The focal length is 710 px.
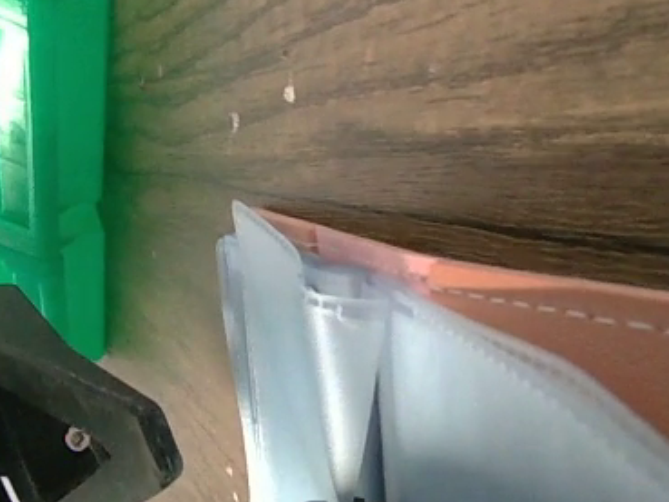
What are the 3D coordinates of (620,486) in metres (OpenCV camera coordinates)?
(0.028, 0.023, 0.068)

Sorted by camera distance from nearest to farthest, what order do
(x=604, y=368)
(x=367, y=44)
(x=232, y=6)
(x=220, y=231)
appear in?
(x=604, y=368) < (x=367, y=44) < (x=232, y=6) < (x=220, y=231)

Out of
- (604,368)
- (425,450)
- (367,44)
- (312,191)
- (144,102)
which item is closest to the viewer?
(604,368)

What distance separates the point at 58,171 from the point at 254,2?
173 mm

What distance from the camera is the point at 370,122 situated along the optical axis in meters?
0.12

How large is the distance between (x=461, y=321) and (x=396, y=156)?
0.04 m

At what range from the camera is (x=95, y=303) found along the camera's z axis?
372 mm

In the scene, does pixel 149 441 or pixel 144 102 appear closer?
pixel 149 441

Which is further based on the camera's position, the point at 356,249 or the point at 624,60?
the point at 356,249

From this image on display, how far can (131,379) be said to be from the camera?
0.35 metres

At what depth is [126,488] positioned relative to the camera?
131 millimetres

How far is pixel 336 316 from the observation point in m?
0.10

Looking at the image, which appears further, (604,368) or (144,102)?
(144,102)

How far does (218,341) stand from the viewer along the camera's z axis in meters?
0.21

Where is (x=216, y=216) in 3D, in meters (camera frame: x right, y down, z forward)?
(-0.033, -0.009, 0.197)

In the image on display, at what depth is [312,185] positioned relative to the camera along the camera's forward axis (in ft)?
0.46

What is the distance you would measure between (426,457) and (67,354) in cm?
8.4

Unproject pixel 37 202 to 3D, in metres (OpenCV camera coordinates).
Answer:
(-0.122, -0.020, 0.291)

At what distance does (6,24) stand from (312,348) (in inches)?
7.97

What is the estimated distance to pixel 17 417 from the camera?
16.1cm

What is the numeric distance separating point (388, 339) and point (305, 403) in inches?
0.85

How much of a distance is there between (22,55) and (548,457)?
239mm

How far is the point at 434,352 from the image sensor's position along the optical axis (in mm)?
88
